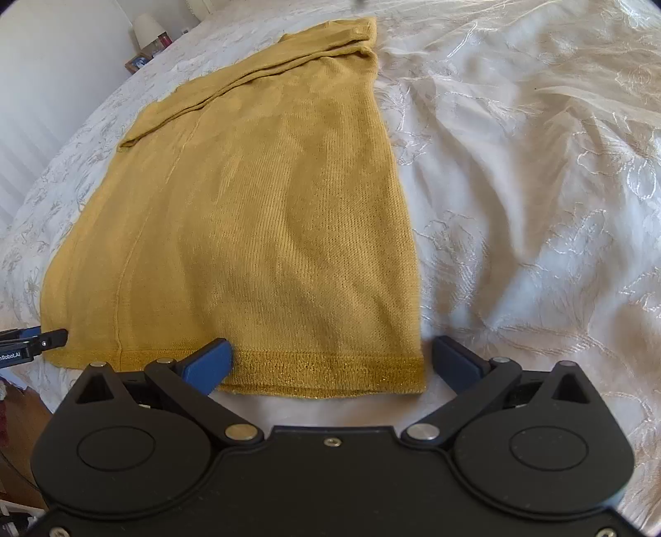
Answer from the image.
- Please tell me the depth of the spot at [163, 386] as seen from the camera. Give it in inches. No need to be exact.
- 3 inches
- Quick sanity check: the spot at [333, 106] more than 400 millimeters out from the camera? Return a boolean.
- false
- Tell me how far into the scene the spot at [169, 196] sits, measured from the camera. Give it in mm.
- 205 millimeters
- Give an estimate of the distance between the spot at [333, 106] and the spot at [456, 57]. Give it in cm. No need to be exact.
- 13 centimeters
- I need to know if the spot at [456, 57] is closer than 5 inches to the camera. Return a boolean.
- false
